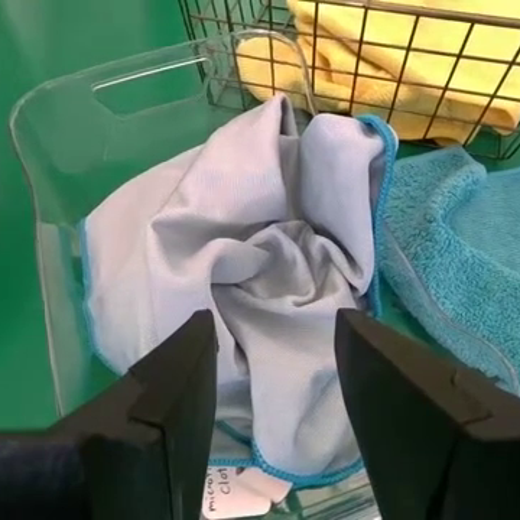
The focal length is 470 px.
| left or right the teal microfiber towel seen at (500, 243) | right |
| TCP to the teal microfiber towel seen at (500, 243) along tool axis | 197 millimetres |
